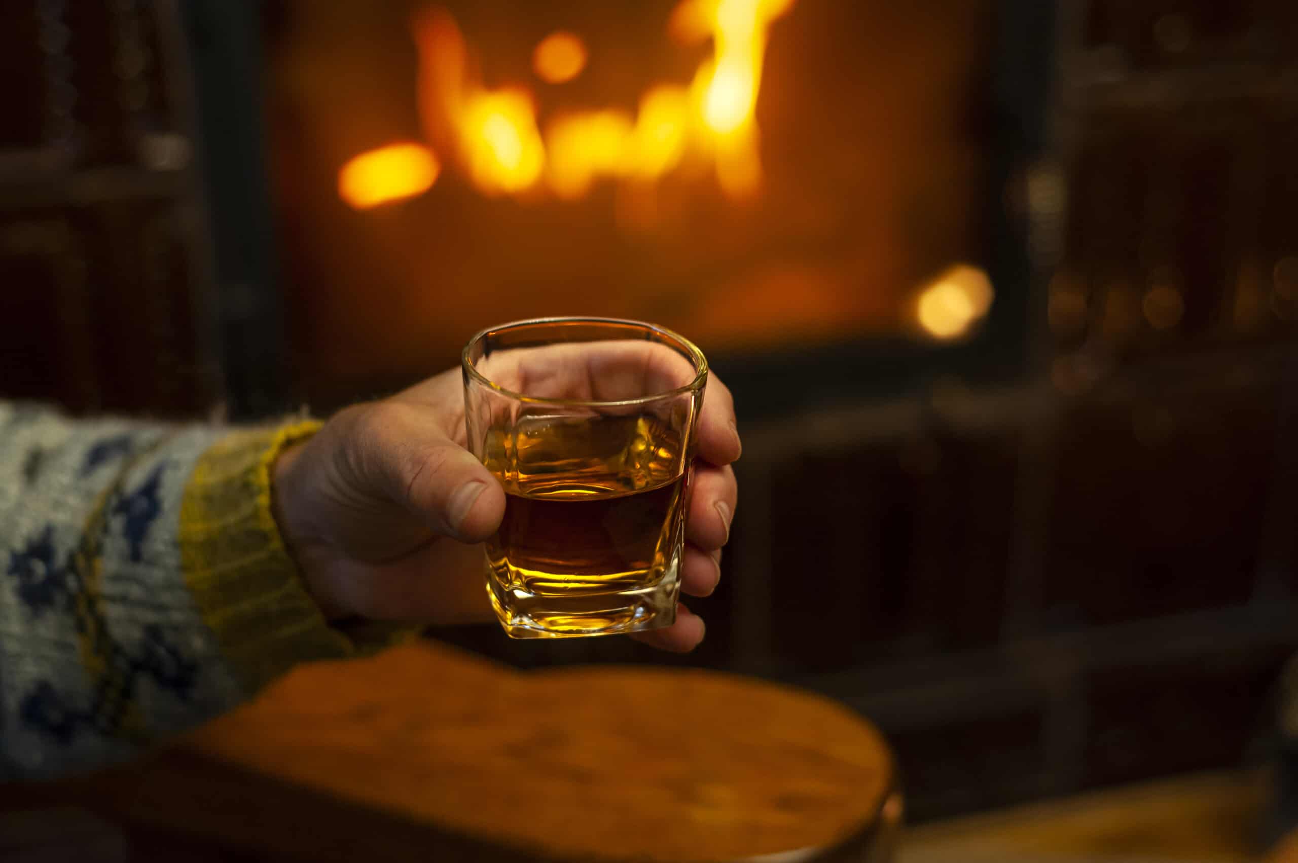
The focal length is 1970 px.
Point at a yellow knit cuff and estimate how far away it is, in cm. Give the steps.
Pixel: (251, 561)
Opposite edges: (222, 439), (277, 675)
Span in pixels = sqrt((277 - 222)^2 + (675 - 439)^2) = 242 px
True span: about 8.5 cm
Distance = focal length * true span / span in pixels = 1970 * 8.5 / 242 = 69.2 cm
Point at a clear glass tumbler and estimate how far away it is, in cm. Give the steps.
Pixel: (585, 468)
Opposite edges: (580, 318), (588, 635)
Span in pixels = sqrt((588 - 580)^2 + (635 - 318)^2) = 317 px
True span: about 9.7 cm
Distance = focal length * true span / span in pixels = 1970 * 9.7 / 317 = 60.3 cm
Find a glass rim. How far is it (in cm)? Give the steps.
Pixel: (587, 401)
Opposite edges: (460, 360), (706, 368)
Span in pixels = sqrt((706 - 460)^2 + (368 - 360)^2) = 246 px
True span: about 7.5 cm
Distance = focal length * true span / span in pixels = 1970 * 7.5 / 246 = 60.1 cm
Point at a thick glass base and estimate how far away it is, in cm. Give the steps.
Pixel: (584, 609)
Opposite edges: (496, 613), (675, 605)
Span in pixels = sqrt((675 - 496)^2 + (613 - 605)^2) = 179 px
True span: about 5.5 cm
Distance = focal length * true span / span in pixels = 1970 * 5.5 / 179 = 60.5 cm
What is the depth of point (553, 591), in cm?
60.0
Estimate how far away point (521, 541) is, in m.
0.596
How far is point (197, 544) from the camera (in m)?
0.696
